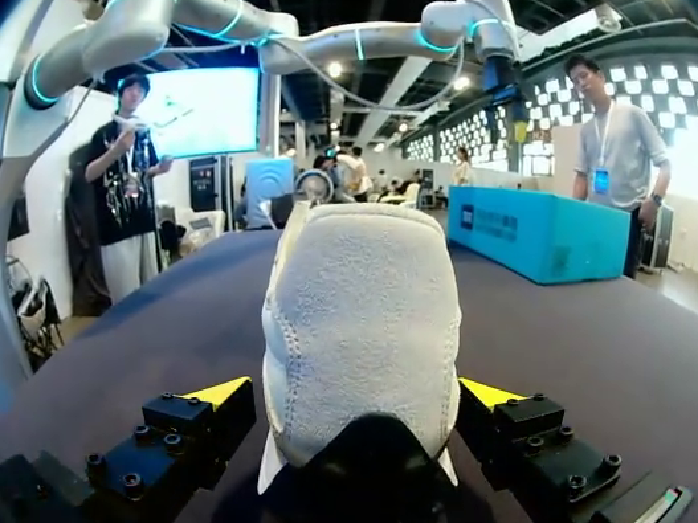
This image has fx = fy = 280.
In this image, the depth of point column 293, row 392 is roughly 6.5 centimetres.
Point column 156, row 366 has a depth from the camera of 18.2 centimetres.
Of point column 421, row 144 and point column 258, row 175, the camera is closer to point column 258, row 175.
Point column 164, row 466 lies at roughly 4.2 centimetres from the camera.
Between point column 309, row 442 and point column 473, row 122, the lens is nearest to point column 309, row 442.
In the real scene, point column 309, row 442 and point column 258, row 175 are separated by 314.2 centimetres, point to point.
